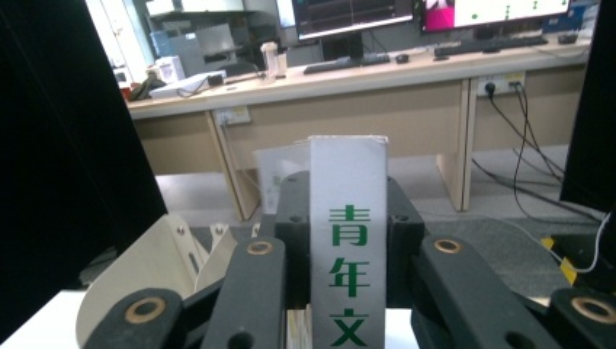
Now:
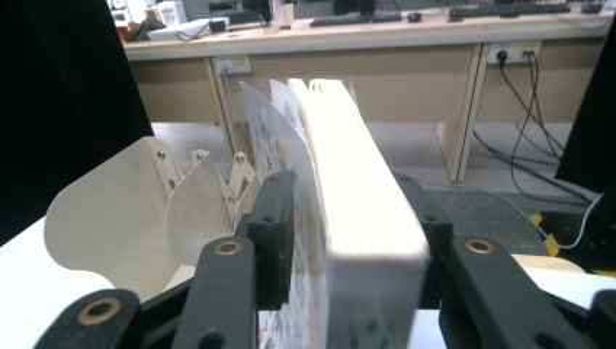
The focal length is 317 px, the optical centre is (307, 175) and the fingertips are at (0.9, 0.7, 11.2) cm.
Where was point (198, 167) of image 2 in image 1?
[220, 244]
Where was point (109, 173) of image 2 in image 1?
[134, 255]
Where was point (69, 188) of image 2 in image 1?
[101, 277]
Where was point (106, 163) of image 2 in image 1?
[131, 248]
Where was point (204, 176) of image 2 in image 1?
[225, 251]
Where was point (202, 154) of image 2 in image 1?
[221, 229]
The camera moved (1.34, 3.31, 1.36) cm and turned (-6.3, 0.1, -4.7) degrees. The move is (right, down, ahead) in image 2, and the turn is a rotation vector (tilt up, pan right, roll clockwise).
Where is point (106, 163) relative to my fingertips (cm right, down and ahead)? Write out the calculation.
Same point in image 1: (131, 248)
Lens distortion: small
Without the rotation = (131, 248) rotated by (6.3, -0.1, 4.7) degrees = (129, 198)
Disparity in y = 198 - 163 = 35 px
Pixels from centre = 198 - 175 = 23 px
Depth = (focal length * move down - pixels from centre * move ahead) / disparity = (317 * 3.31 - 23 * 1.36) / 35 = (1049.27 - 31.28) / 35 = 1017.99 / 35 = 29.1 cm
Right of the camera = (x - centre x) * depth / focal length = (106 - 307) * 29.1 / 317 = -18.5 cm
Down from the camera = (y - centre y) * depth / focal length = (163 - 175) * 29.1 / 317 = -1.1 cm
From the fingertips = (right, down, depth) - fingertips = (-18.5, -1.1, 29.1) - (0.9, 0.7, 11.2) = (-19.4, -1.8, 17.9) cm
Between the fingers? no
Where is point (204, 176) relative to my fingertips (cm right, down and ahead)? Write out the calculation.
Same point in image 1: (225, 251)
Lens distortion: small
Without the rotation = (225, 251) rotated by (6.3, -0.1, 4.7) degrees = (222, 208)
Disparity in y = 208 - 176 = 32 px
Pixels from centre = 208 - 175 = 33 px
Depth = (focal length * move down - pixels from centre * move ahead) / disparity = (317 * 3.31 - 33 * 1.36) / 32 = (1049.27 - 44.88) / 32 = 1004.39 / 32 = 31.4 cm
Right of the camera = (x - centre x) * depth / focal length = (204 - 307) * 31.4 / 317 = -10.2 cm
Down from the camera = (y - centre y) * depth / focal length = (176 - 175) * 31.4 / 317 = 0.1 cm
From the fingertips = (right, down, depth) - fingertips = (-10.2, 0.1, 31.4) - (0.9, 0.7, 11.2) = (-11.1, -0.6, 20.2) cm
Between the fingers? no
